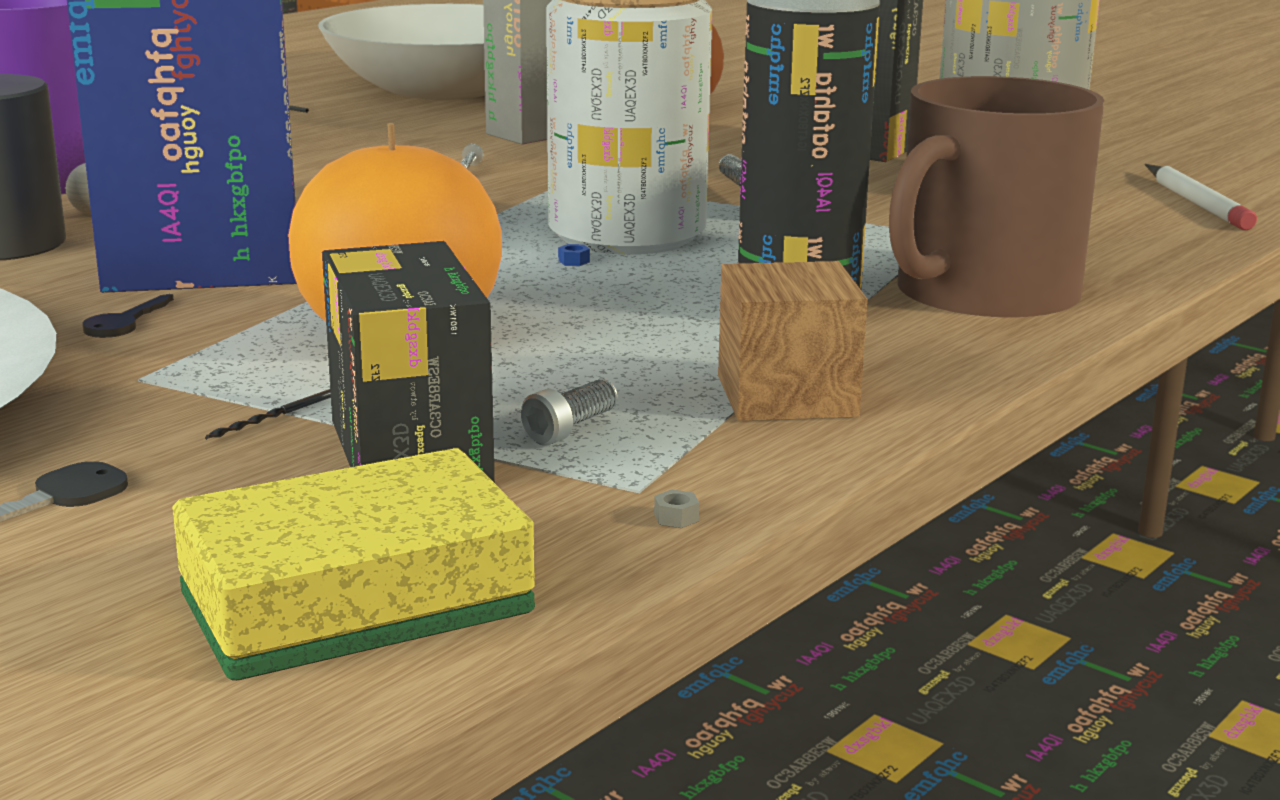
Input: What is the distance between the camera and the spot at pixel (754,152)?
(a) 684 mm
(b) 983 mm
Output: a
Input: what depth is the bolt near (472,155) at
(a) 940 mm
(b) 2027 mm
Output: a
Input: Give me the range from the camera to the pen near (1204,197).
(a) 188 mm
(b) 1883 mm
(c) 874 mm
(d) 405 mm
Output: c
